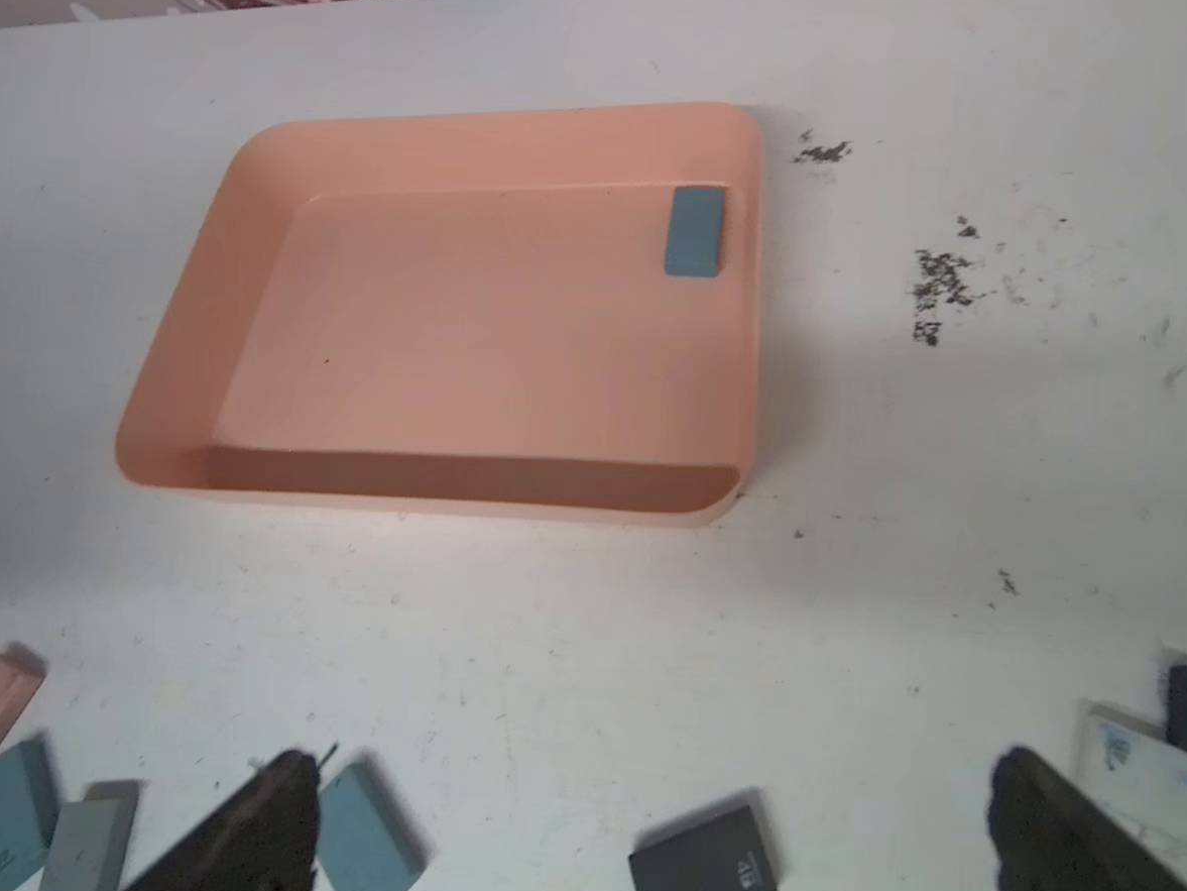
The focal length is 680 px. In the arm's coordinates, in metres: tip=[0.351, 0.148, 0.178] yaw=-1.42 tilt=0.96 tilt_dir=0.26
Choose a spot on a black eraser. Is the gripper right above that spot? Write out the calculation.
Black eraser: pixel (704, 874)
Spot straight below the gripper: (732, 790)
Offset right in the picture: about -0.010 m
Offset up in the picture: about -0.023 m
Picture right, in the arm's axes = (cos(yaw), sin(yaw)) = (cos(-1.42), sin(-1.42)) = (0.150, -0.989)
Picture up, in the arm's axes = (-sin(yaw), cos(yaw)) = (0.989, 0.150)
Move = offset right * picture right + offset up * picture up = -0.010 * (0.150, -0.989) + (-0.023) * (0.989, 0.150) = (-0.024, 0.006) m
Target = tip + move = (0.351, 0.148) + (-0.024, 0.006) = (0.327, 0.154) m
Distance to move = sqrt((-0.024)^2 + 0.006^2) = 0.025 m
Lined up (within 0.02 m)? 0.025 >= 0.02, so no
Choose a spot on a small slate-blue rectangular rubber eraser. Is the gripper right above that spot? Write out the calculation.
Small slate-blue rectangular rubber eraser: pixel (11, 790)
Spot straight below the gripper: (732, 790)
Offset right in the picture: about -0.280 m
Offset up in the picture: about -0.003 m
Picture right, in the arm's axes = (cos(yaw), sin(yaw)) = (cos(-1.42), sin(-1.42)) = (0.150, -0.989)
Picture up, in the arm's axes = (-sin(yaw), cos(yaw)) = (0.989, 0.150)
Move = offset right * picture right + offset up * picture up = -0.280 * (0.150, -0.989) + (-0.003) * (0.989, 0.150) = (-0.045, 0.276) m
Target = tip + move = (0.351, 0.148) + (-0.045, 0.276) = (0.306, 0.424) m
Distance to move = sqrt((-0.045)^2 + 0.276^2) = 0.280 m
Lined up (within 0.02 m)? 0.280 >= 0.02, so no
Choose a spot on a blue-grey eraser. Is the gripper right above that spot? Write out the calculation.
Blue-grey eraser: pixel (697, 201)
Spot straight below the gripper: (732, 790)
Offset right in the picture: about -0.005 m
Offset up in the picture: about 0.236 m
Picture right, in the arm's axes = (cos(yaw), sin(yaw)) = (cos(-1.42), sin(-1.42)) = (0.150, -0.989)
Picture up, in the arm's axes = (-sin(yaw), cos(yaw)) = (0.989, 0.150)
Move = offset right * picture right + offset up * picture up = -0.005 * (0.150, -0.989) + 0.236 * (0.989, 0.150) = (0.233, 0.040) m
Target = tip + move = (0.351, 0.148) + (0.233, 0.040) = (0.584, 0.188) m
Distance to move = sqrt(0.233^2 + 0.040^2) = 0.236 m
Lined up (within 0.02 m)? 0.236 >= 0.02, so no
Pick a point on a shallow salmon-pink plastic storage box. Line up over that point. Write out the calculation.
Shallow salmon-pink plastic storage box: pixel (429, 336)
Spot straight below the gripper: (732, 790)
Offset right in the picture: about -0.138 m
Offset up in the picture: about 0.181 m
Picture right, in the arm's axes = (cos(yaw), sin(yaw)) = (cos(-1.42), sin(-1.42)) = (0.150, -0.989)
Picture up, in the arm's axes = (-sin(yaw), cos(yaw)) = (0.989, 0.150)
Move = offset right * picture right + offset up * picture up = -0.138 * (0.150, -0.989) + 0.181 * (0.989, 0.150) = (0.158, 0.164) m
Target = tip + move = (0.351, 0.148) + (0.158, 0.164) = (0.509, 0.312) m
Distance to move = sqrt(0.158^2 + 0.164^2) = 0.228 m
Lined up already (within 0.02 m)? 0.228 >= 0.02, so no
